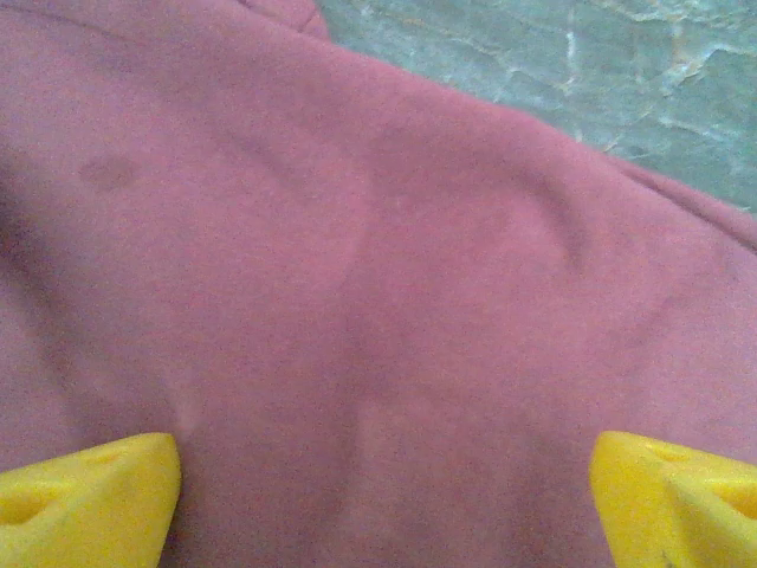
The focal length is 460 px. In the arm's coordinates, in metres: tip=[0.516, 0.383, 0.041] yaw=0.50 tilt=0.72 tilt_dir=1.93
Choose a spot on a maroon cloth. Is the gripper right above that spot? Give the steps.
Maroon cloth: at (385, 298)
Going straight down, the gripper lands at: (377, 447)
Error right in the image ≈ 0.001 m
Error up in the image ≈ 0.036 m
Image right, in the arm's axes = (cos(yaw), sin(yaw)) = (cos(0.50), sin(0.50)) = (0.878, 0.479)
Image up, in the arm's axes = (-sin(yaw), cos(yaw)) = (-0.479, 0.878)
Move = error right × image right + error up × image up = 0.001 × (0.878, 0.479) + 0.036 × (-0.479, 0.878) = (-0.016, 0.032) m
Goal = tip + move = (0.516, 0.383) + (-0.016, 0.032) = (0.500, 0.415) m
Length of the move = √((-0.016)² + 0.032²) = 0.036 m
Lined up (within 0.02 m)? 0.036 ≥ 0.02, so no
